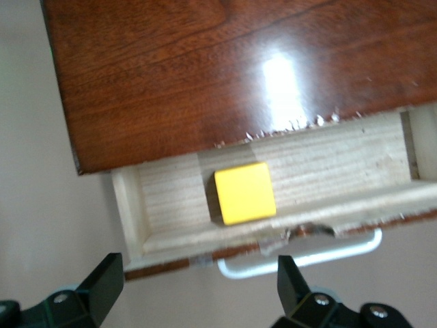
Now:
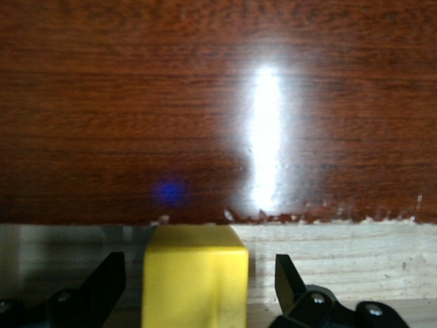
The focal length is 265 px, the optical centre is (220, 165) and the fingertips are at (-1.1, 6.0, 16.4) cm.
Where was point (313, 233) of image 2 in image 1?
[310, 156]
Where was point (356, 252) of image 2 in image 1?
[342, 163]
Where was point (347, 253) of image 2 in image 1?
[336, 165]
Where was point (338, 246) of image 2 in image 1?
[329, 161]
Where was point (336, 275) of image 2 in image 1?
[332, 180]
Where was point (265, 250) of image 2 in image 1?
[283, 173]
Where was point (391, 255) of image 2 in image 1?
[367, 160]
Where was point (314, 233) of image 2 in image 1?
[311, 156]
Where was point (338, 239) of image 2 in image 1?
[328, 157]
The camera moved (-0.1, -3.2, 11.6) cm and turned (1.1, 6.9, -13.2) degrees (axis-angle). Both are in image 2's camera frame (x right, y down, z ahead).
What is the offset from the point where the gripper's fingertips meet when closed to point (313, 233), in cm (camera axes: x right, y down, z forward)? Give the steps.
In image 1: (310, 156)
Lens distortion: small
Without the rotation = (310, 156) rotated by (-1.1, -6.9, 13.2) degrees = (275, 178)
Shift in y = 178 - 233 = -55 px
Pixels from centre = 178 - 165 = 13 px
Depth = (focal length · move down - pixels from centre · move ahead) / shift = (265 · (-3.2) - 13 · 11.6) / (-55) = (-848 - 150.8) / (-55) = -998.8 / (-55) = 18.2 cm
Right of the camera = (x - centre x) · depth / focal length = (313 - 220) · 18.2 / 265 = 6.4 cm
Down from the camera = (y - centre y) · depth / focal length = (233 - 165) · 18.2 / 265 = 4.7 cm
Offset = (right, down, depth) - fingertips = (6.4, 4.7, 18.2) - (-1.1, 6.0, 16.4) = (7.5, -1.3, 1.8) cm
Is that point where the fingertips would close? no
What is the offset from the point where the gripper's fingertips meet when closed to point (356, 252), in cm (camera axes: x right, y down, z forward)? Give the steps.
In image 1: (342, 163)
Lens distortion: small
Without the rotation = (342, 163) rotated by (-1.1, -6.9, 13.2) degrees = (302, 191)
Shift in y = 191 - 252 = -61 px
Pixels from centre = 191 - 165 = 26 px
Depth = (focal length · move down - pixels from centre · move ahead) / shift = (265 · (-3.2) - 26 · 11.6) / (-61) = (-848 - 301.6) / (-61) = -1149.6 / (-61) = 18.8 cm
Right of the camera = (x - centre x) · depth / focal length = (356 - 220) · 18.8 / 265 = 9.6 cm
Down from the camera = (y - centre y) · depth / focal length = (252 - 165) · 18.8 / 265 = 6.2 cm
Offset = (right, down, depth) - fingertips = (9.6, 6.2, 18.8) - (-1.1, 6.0, 16.4) = (10.7, 0.2, 2.4) cm
Is that point where the fingertips would close? no
